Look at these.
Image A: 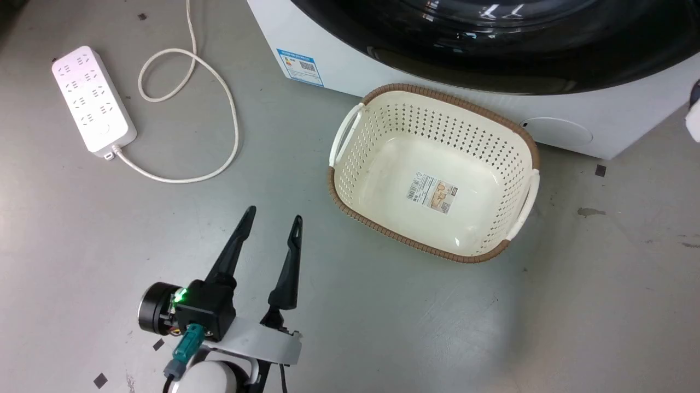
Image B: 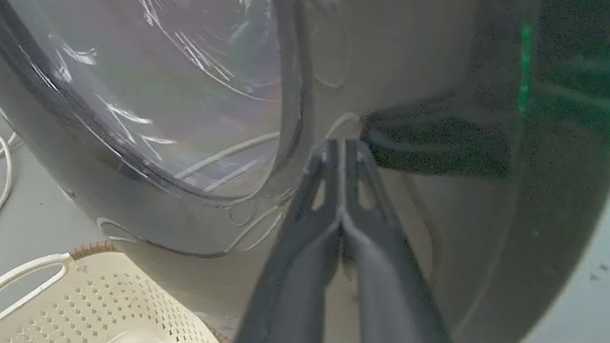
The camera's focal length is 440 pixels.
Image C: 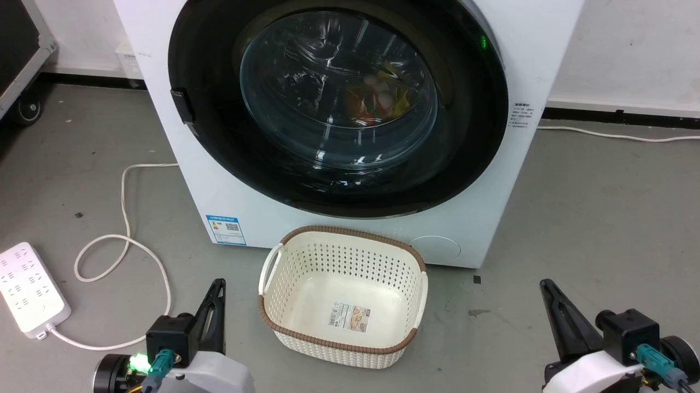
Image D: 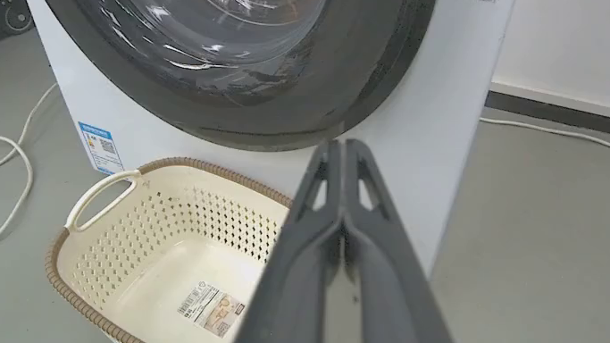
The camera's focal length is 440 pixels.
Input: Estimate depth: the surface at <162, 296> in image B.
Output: 51.2 centimetres
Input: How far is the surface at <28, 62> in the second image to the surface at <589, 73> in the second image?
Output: 37.9 centimetres
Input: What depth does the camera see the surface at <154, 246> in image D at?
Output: 70.4 centimetres
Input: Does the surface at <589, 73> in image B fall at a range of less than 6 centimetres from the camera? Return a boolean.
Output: False
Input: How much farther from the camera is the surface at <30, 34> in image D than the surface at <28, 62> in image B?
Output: 96.8 centimetres
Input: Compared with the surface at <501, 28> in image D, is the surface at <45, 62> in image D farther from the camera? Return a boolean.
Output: True
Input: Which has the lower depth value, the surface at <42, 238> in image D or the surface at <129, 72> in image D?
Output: The surface at <129, 72> in image D
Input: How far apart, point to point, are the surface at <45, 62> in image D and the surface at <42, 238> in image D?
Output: 66.1 centimetres
